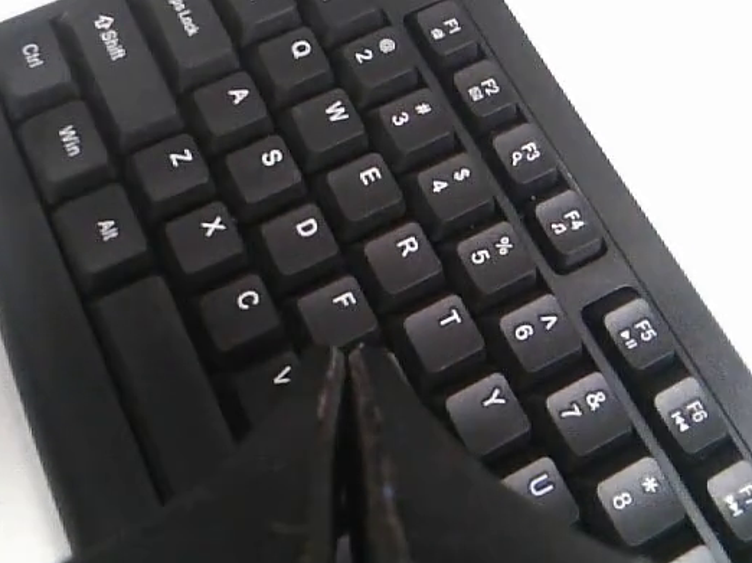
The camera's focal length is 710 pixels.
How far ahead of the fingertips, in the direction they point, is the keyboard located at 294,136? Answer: In the gripper's forward direction, the gap from the tips to the keyboard located at 294,136 measures 0.066 meters.
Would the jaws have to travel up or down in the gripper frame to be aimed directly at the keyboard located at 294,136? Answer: In the tool frame, the vertical direction toward the keyboard located at 294,136 is up.
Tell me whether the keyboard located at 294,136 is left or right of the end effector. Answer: Horizontally, the keyboard located at 294,136 is offset from the gripper to the left.
